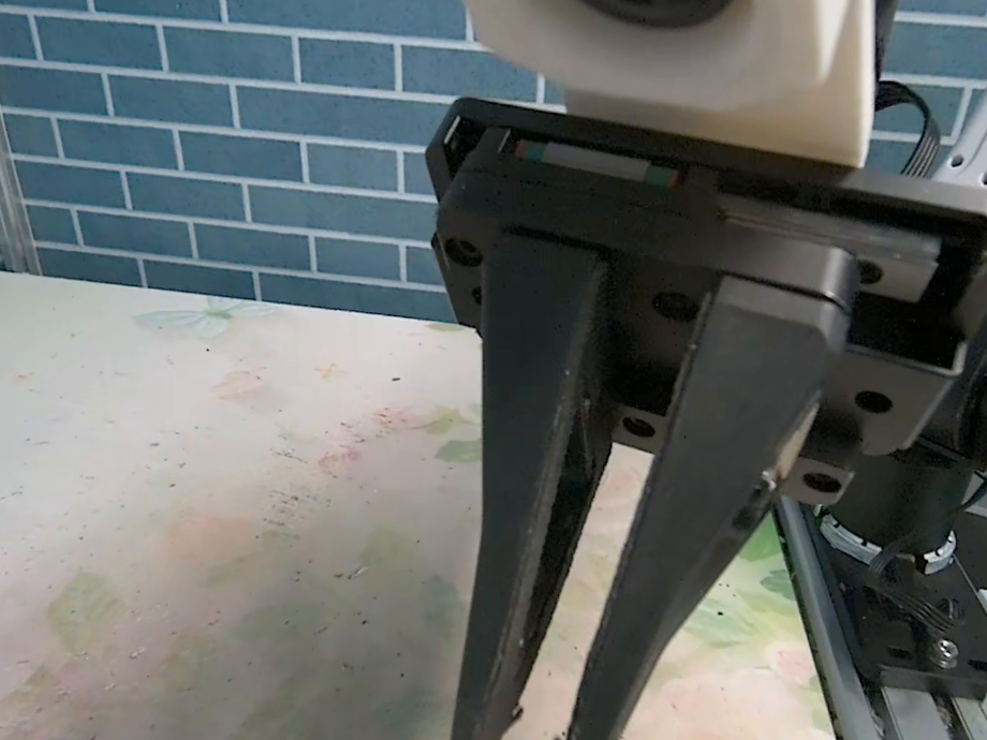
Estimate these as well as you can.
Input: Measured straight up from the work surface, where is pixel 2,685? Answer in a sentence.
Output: Pixel 2,685 is 0 millimetres above the work surface.
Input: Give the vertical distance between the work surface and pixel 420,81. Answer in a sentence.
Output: Relative to the work surface, the height of pixel 420,81 is 177 millimetres.
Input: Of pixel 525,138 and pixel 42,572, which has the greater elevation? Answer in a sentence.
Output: Of pixel 525,138 and pixel 42,572, pixel 525,138 is higher.
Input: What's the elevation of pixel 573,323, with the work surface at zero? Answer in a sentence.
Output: Measured up from the work surface, pixel 573,323 is at 203 millimetres.
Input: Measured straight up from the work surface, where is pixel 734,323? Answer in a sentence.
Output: Measured up from the work surface, pixel 734,323 is at 206 millimetres.
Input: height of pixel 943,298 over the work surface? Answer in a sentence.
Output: Pixel 943,298 is 209 millimetres above the work surface.
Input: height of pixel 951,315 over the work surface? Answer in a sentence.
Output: Measured up from the work surface, pixel 951,315 is at 207 millimetres.
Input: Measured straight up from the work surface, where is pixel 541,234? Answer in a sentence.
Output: Relative to the work surface, the height of pixel 541,234 is 212 millimetres.
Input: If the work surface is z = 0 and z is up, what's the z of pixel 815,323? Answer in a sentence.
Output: Pixel 815,323 is 208 millimetres above the work surface.
